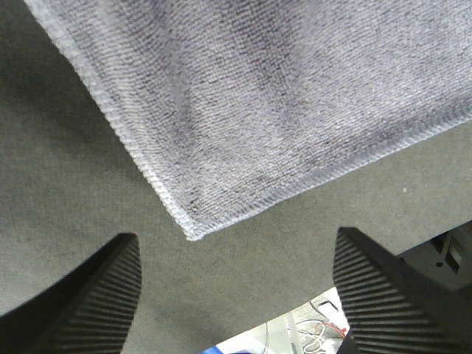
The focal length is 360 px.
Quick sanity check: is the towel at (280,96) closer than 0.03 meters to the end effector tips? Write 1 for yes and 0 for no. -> 0
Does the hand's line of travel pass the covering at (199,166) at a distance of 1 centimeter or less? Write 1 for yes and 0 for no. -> 0
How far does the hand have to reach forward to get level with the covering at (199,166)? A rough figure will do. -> Estimated 4 centimeters.
